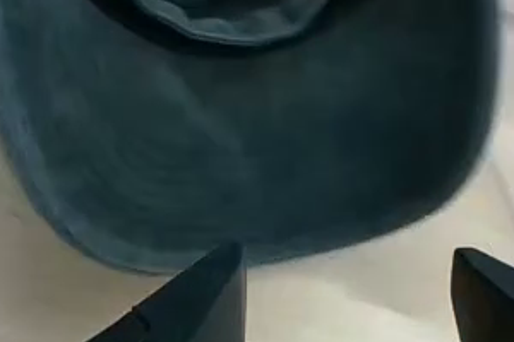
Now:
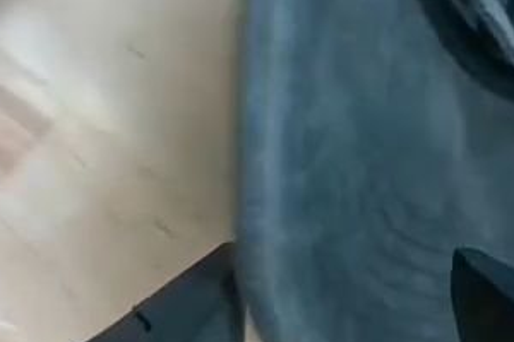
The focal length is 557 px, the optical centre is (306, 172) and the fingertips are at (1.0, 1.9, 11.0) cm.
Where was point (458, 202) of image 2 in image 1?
[203, 134]
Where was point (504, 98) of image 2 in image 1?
[214, 58]
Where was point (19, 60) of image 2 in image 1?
out of view
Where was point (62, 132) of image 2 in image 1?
out of view
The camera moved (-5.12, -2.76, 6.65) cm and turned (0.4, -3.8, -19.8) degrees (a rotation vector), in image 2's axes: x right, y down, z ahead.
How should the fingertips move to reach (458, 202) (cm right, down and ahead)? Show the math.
Match in image 1: (203, 134)
Lens distortion: small
Corrected for the turn = (203, 134) rotated by (-0.4, 3.8, 19.8) degrees = (258, 112)
Disparity in x = 258 - 458 = -200 px
Pixels from centre = 258 - 306 = -48 px
Depth = (focal length · move right - pixels from centre · move ahead) / disparity = (557 · (-5.12) - (-48) · 6.65) / (-200) = (-2851.84 - (-319.2)) / (-200) = -2532.64 / (-200) = 12.7 cm
Right of the camera = (x - centre x) · depth / focal length = (458 - 306) · 12.7 / 557 = 3.5 cm
Down from the camera = (y - centre y) · depth / focal length = (202 - 172) · 12.7 / 557 = 0.7 cm
From the fingertips = (right, down, depth) - fingertips = (3.5, 0.7, 12.7) - (1.0, 1.9, 11.0) = (2.5, -1.2, 1.7) cm
Between the fingers? no
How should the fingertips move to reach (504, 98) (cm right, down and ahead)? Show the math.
Match in image 1: (214, 58)
Lens distortion: small
Corrected for the turn = (214, 58) rotated by (-0.4, 3.8, 19.8) degrees = (294, 45)
Disparity in x = 294 - 504 = -210 px
Pixels from centre = 294 - 306 = -12 px
Depth = (focal length · move right - pixels from centre · move ahead) / disparity = (557 · (-5.12) - (-12) · 6.65) / (-210) = (-2851.84 - (-79.8)) / (-210) = -2772.04 / (-210) = 13.2 cm
Right of the camera = (x - centre x) · depth / focal length = (504 - 306) · 13.2 / 557 = 4.7 cm
Down from the camera = (y - centre y) · depth / focal length = (98 - 172) · 13.2 / 557 = -1.8 cm
From the fingertips = (right, down, depth) - fingertips = (4.7, -1.8, 13.2) - (1.0, 1.9, 11.0) = (3.7, -3.7, 2.2) cm
Between the fingers? no
